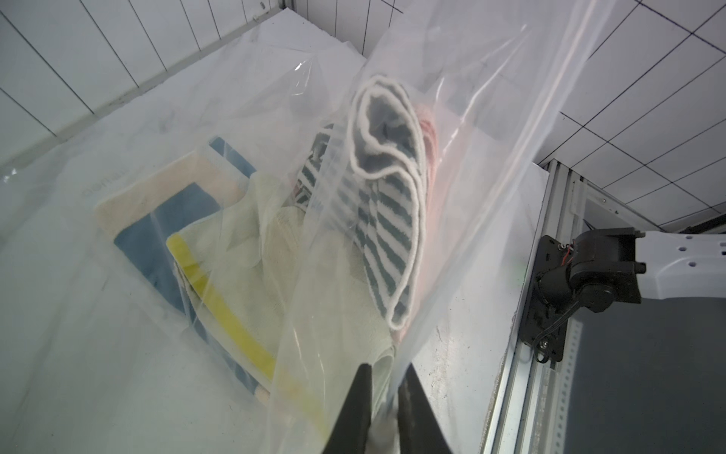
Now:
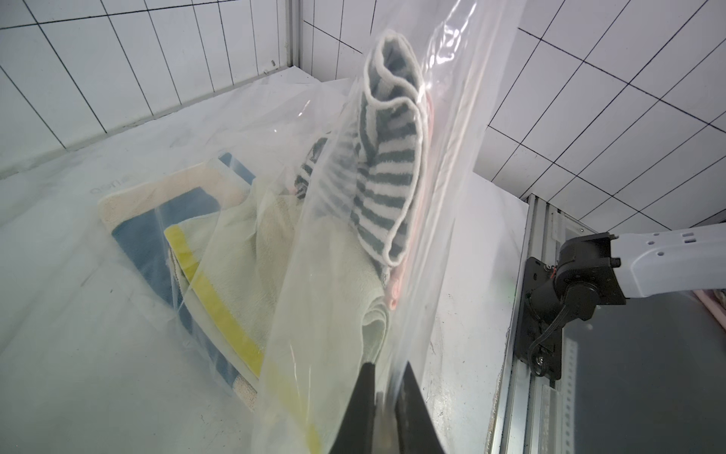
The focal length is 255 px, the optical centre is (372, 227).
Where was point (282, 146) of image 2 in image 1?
[281, 120]
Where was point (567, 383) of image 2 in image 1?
[567, 363]
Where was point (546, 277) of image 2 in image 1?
[558, 258]
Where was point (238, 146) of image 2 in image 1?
[229, 127]
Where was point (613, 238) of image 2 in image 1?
[639, 236]
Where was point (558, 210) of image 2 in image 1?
[581, 178]
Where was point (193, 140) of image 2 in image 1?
[184, 121]
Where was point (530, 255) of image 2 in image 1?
[544, 233]
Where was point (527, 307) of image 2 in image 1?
[536, 291]
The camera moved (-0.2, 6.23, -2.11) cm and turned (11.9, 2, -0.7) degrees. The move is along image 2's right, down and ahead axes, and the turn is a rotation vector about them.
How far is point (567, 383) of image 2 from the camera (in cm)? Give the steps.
In image 1: (567, 363)
Lens distortion: small, but non-square pixels can throw off triangulation
Depth by eye: about 37.1 cm
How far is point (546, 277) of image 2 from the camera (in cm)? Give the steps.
In image 1: (558, 258)
Lens distortion: small
Corrected for the turn = (558, 258) rotated by (-11.9, -2, 0.7) degrees = (553, 315)
Shift in y = 315 - 277 = 38 px
Pixels from centre = 315 - 227 = 88 px
Depth = (focal length * move down - pixels from centre * move ahead) / shift = (255 * 6.23 - 88 * (-2.11)) / 38 = (1588.65 - (-185.68)) / 38 = 1774.33 / 38 = 46.7 cm
